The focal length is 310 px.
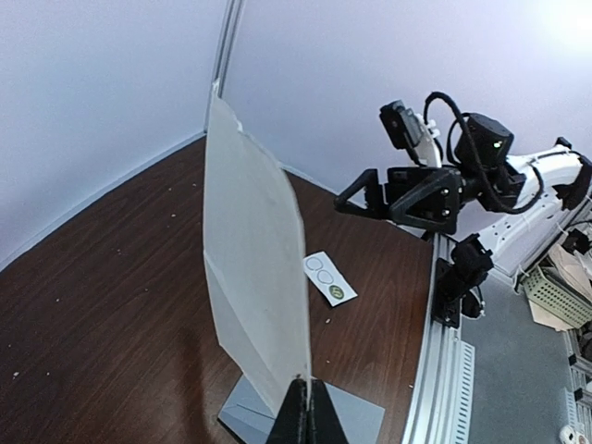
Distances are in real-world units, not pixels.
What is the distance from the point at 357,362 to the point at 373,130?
0.534 m

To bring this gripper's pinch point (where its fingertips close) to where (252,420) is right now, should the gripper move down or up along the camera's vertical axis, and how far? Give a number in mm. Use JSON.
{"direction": "down", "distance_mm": 197}

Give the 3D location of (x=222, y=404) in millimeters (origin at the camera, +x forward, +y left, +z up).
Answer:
(364, 109, -231)

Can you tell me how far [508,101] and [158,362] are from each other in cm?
83.2

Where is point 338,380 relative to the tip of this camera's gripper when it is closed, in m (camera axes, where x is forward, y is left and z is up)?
(0.344, -0.050, -0.174)

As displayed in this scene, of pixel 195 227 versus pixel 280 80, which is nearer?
pixel 195 227

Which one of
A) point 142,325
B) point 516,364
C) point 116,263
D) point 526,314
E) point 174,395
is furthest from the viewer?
point 526,314

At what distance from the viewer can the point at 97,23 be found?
0.368 metres

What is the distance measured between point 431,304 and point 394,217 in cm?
41.8

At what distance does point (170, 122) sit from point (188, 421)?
0.672 metres

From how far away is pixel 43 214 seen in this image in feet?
1.474

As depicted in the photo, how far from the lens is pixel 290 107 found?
2.550 ft

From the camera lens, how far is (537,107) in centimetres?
53.0

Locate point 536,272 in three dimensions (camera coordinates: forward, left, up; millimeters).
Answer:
(708, -657, -115)

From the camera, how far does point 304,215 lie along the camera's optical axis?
0.705 m

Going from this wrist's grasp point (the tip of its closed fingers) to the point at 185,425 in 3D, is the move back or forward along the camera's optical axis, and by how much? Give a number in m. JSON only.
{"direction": "forward", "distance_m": 0.235}

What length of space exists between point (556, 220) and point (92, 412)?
3.382ft

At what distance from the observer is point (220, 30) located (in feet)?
2.243

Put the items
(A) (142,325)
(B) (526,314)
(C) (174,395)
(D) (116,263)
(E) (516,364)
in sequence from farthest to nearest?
1. (B) (526,314)
2. (E) (516,364)
3. (D) (116,263)
4. (A) (142,325)
5. (C) (174,395)

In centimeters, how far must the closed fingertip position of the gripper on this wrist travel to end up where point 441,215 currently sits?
25.4

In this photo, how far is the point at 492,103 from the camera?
573 millimetres

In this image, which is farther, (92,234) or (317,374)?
(92,234)

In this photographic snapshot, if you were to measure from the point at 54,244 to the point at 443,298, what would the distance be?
2.575 ft

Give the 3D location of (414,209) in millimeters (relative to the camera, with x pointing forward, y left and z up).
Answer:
(313, -116, 23)

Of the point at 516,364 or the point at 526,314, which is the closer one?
the point at 516,364

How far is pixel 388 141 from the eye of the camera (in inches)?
28.66

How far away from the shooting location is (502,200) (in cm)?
36.8
